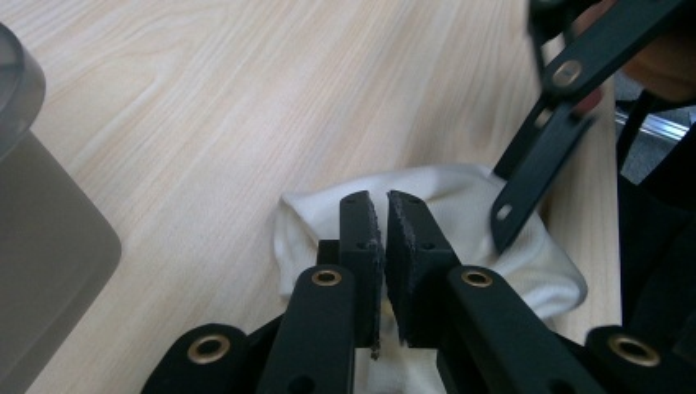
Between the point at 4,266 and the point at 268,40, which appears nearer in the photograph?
the point at 4,266

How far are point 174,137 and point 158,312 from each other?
0.252 ft

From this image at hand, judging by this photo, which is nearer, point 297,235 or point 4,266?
point 4,266

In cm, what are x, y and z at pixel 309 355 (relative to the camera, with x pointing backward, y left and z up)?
(-4.2, 0.5, -1.9)

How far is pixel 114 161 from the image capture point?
0.15 metres

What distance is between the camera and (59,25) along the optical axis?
0.18 metres

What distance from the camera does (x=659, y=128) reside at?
1160mm

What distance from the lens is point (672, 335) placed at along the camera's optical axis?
0.21m

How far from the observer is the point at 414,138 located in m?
0.17

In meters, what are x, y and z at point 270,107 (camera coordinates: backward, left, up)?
(-0.174, 0.038, 0.044)

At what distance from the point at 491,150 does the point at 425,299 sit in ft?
0.44

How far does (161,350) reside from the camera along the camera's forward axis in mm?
116

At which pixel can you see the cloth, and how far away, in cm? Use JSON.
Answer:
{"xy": [542, 274], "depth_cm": 11.1}

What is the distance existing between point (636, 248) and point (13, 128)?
1.053 ft

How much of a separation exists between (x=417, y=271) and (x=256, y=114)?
0.432 ft

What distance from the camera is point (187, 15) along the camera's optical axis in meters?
0.20

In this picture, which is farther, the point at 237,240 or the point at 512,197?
the point at 237,240

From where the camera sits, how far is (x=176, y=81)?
175 millimetres
